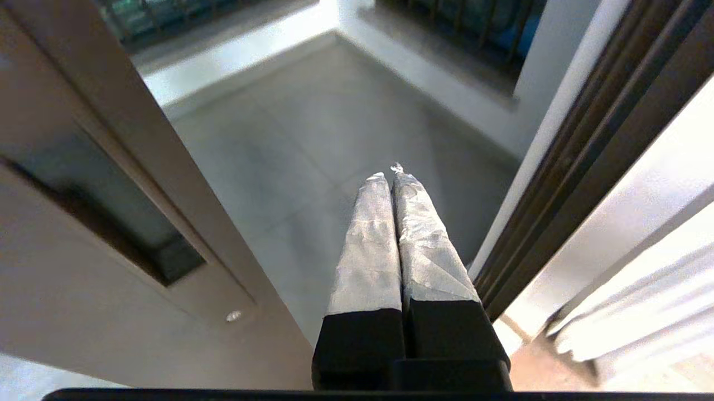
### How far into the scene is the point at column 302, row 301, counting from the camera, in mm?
about 1223 millimetres

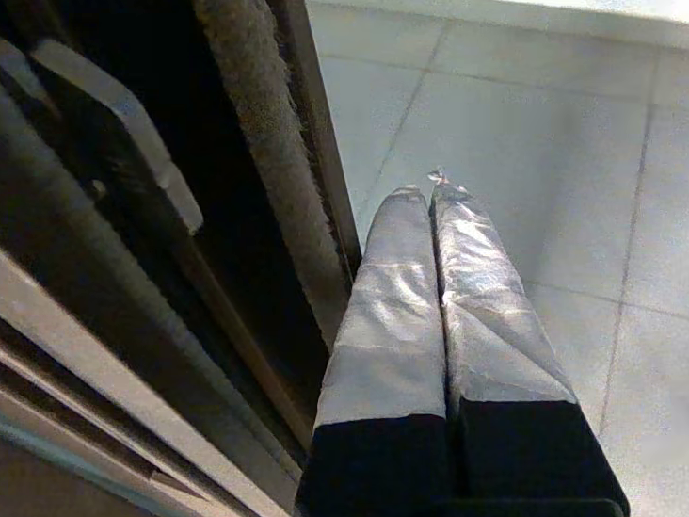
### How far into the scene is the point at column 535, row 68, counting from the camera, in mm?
about 1562 millimetres

